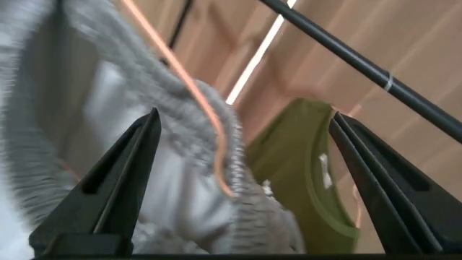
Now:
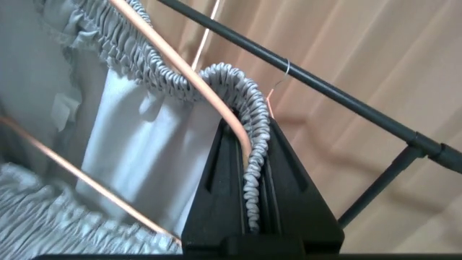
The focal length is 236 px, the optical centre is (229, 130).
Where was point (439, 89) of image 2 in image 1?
out of view
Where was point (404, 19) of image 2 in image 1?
out of view
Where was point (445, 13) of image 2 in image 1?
out of view
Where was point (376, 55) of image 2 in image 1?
out of view
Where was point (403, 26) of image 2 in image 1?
out of view
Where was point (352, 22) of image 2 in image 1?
out of view
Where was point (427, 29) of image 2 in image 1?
out of view
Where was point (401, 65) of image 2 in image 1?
out of view
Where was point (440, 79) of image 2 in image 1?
out of view
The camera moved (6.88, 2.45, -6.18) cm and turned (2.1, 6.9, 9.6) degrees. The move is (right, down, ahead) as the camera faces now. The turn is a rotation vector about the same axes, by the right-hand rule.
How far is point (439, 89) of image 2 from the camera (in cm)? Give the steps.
In image 1: out of view, so can't triangulate
Estimated depth: about 49.4 cm
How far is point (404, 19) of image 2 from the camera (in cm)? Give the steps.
In image 1: out of view, so can't triangulate
Estimated depth: about 46.7 cm
